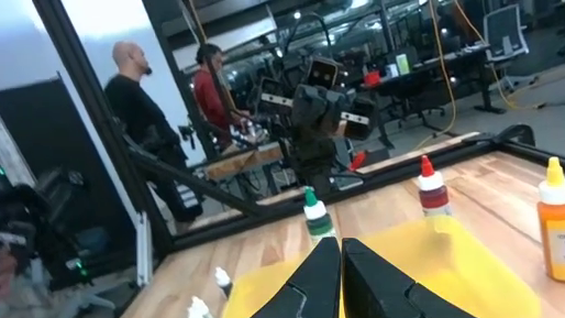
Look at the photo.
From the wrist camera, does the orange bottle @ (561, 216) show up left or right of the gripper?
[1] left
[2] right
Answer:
[2] right
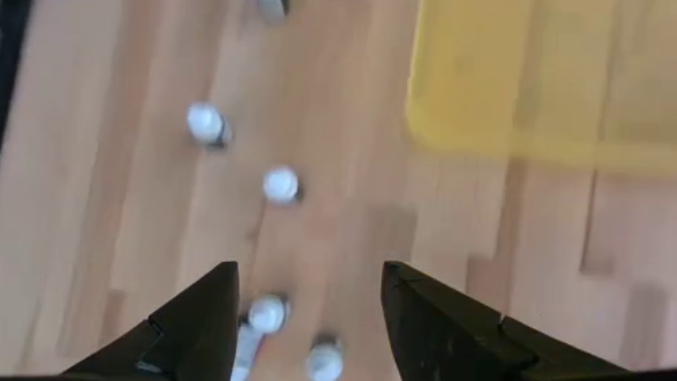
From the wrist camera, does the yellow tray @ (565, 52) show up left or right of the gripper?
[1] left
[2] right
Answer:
[2] right
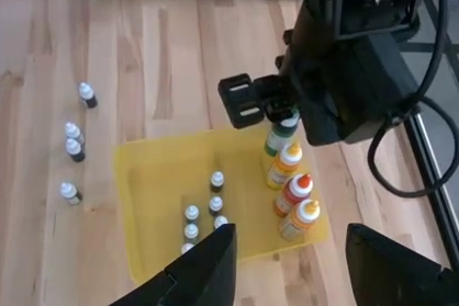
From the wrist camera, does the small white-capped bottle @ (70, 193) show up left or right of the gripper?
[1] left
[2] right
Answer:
[1] left
